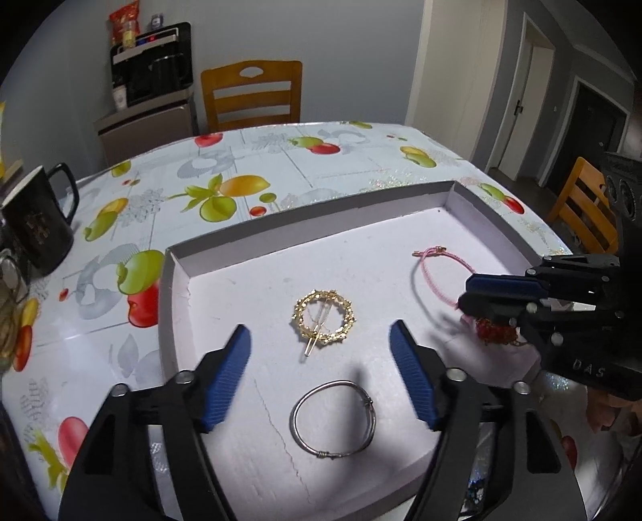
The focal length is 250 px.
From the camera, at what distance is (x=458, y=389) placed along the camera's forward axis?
0.212 ft

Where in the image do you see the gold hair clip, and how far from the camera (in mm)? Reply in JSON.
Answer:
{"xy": [324, 323], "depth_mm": 160}

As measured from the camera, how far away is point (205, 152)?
0.344m

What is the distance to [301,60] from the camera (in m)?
0.915

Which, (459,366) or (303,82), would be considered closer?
(459,366)

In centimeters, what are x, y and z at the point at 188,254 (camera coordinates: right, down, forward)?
(-9.7, -0.8, 16.3)

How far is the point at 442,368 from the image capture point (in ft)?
0.257

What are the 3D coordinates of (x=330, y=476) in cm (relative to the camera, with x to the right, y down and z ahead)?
(0.5, 11.2, 9.5)

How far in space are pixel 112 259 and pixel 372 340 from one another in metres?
0.255

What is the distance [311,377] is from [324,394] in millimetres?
14

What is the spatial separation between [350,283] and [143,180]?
0.340 meters

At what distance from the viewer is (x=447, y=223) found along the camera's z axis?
241mm

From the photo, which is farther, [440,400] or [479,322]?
[479,322]

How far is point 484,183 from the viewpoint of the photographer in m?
0.343

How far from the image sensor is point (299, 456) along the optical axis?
103mm

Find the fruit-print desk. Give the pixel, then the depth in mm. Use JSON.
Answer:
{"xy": [281, 168], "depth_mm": 304}

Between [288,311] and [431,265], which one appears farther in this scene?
[431,265]

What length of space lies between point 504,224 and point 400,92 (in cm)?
148.5

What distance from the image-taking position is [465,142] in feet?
5.766
